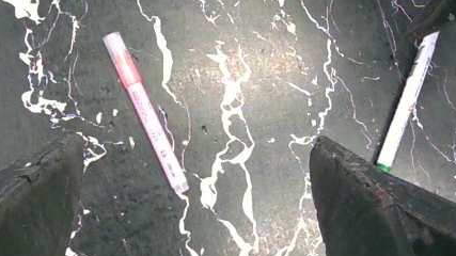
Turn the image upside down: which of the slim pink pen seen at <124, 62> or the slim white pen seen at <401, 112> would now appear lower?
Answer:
the slim pink pen
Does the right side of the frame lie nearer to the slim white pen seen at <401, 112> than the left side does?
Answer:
yes
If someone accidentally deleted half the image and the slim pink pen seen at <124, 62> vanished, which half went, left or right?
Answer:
left
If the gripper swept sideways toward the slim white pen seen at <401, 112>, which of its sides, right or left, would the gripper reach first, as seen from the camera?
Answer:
left
